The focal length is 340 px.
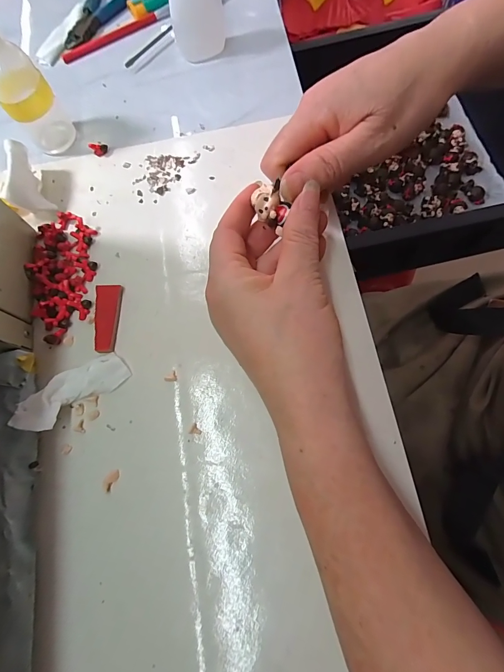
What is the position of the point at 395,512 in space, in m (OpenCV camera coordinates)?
(0.063, 0.077, 0.149)

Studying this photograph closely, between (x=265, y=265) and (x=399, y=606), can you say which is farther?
(x=265, y=265)

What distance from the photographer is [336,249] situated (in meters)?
0.249

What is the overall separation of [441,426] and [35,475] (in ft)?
1.069

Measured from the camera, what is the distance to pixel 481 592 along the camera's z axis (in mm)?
311

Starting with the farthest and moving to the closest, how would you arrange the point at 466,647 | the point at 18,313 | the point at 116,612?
the point at 18,313 > the point at 116,612 > the point at 466,647

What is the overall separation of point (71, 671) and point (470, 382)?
362 mm

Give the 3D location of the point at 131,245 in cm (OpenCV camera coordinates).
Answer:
(-9.3, -7.0, 26.3)

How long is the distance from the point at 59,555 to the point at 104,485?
0.141 ft

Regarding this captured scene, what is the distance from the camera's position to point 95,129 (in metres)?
0.300

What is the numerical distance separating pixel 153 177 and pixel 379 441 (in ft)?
0.859

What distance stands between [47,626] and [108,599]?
0.032 meters

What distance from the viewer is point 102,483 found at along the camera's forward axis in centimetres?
21.1

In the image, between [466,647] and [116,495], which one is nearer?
[466,647]

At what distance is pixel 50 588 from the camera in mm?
192

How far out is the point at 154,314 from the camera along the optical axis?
9.65 inches

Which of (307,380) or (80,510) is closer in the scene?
(307,380)

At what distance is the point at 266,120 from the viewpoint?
0.956ft

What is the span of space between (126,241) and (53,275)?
0.060m

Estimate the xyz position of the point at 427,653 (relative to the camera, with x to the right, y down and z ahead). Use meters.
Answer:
(0.064, 0.115, 0.123)

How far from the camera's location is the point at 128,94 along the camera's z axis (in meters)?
0.309

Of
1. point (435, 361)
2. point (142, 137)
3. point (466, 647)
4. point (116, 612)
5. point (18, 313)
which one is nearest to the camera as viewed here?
point (466, 647)

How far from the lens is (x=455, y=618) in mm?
136
